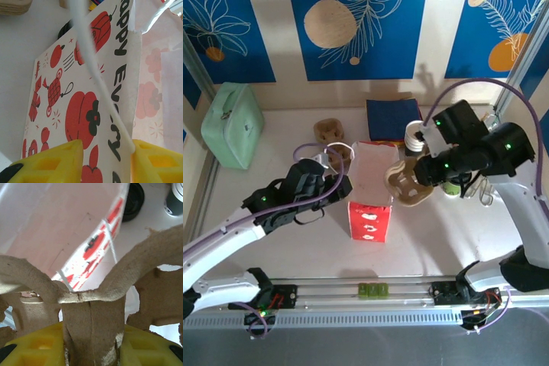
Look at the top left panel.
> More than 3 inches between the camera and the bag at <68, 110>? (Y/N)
Y
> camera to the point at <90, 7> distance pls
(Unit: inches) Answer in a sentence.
From the viewpoint of this photo, the point at <90, 7> is 15.2 inches away.
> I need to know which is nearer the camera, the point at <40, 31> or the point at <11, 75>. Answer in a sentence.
Of the point at <40, 31> and the point at <11, 75>, the lower depth value goes to the point at <11, 75>.
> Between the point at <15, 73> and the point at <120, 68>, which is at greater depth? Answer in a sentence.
Comparing the point at <120, 68> and the point at <15, 73>, the more distant object is the point at <15, 73>.
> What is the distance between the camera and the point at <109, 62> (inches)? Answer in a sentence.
The picture puts the point at <109, 62> at a depth of 4.6 inches.
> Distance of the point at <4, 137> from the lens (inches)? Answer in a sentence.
The camera sees the point at <4, 137> at a depth of 10.5 inches.
